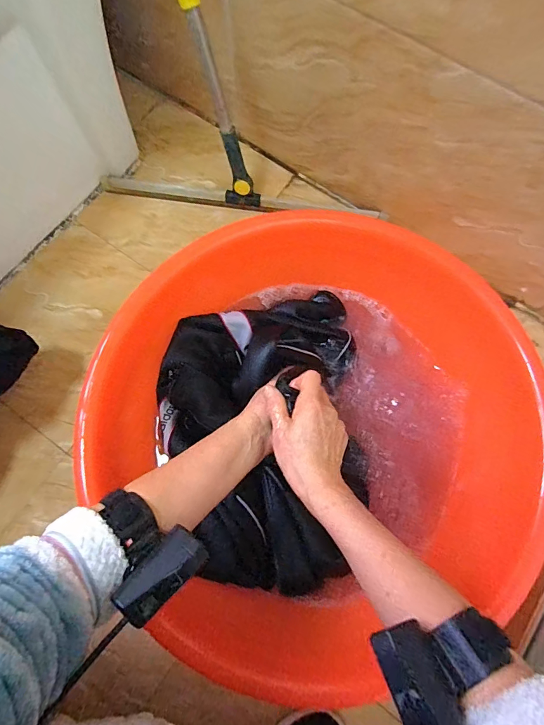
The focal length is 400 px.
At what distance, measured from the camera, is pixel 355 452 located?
0.546 meters

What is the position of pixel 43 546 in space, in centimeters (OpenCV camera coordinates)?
(-16.3, 13.1, 28.1)

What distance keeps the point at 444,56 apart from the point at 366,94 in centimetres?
11.0

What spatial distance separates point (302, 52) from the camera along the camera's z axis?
0.531m

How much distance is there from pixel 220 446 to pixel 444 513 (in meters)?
0.327

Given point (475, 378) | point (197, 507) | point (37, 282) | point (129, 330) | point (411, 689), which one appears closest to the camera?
point (411, 689)

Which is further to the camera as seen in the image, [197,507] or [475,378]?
[475,378]

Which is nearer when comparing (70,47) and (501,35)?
(501,35)

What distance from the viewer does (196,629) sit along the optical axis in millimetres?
430

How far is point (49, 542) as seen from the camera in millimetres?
286

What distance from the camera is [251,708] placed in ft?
1.698

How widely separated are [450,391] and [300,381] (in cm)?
26.3

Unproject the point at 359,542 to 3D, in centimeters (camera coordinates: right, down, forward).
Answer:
(7.2, 14.9, 32.6)

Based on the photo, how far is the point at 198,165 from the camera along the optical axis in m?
0.737

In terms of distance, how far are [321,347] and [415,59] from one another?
35.5cm

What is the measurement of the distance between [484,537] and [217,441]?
331mm

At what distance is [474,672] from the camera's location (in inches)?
10.06

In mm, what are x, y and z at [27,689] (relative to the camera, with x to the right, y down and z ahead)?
(-127, 170, 206)

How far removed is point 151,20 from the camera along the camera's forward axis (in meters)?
0.623

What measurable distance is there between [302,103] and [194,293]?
34.1cm

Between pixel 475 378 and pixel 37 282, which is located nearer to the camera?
pixel 475 378

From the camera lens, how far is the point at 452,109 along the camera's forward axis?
463 mm

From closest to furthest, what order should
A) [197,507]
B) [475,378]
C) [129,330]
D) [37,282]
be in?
1. [197,507]
2. [129,330]
3. [475,378]
4. [37,282]
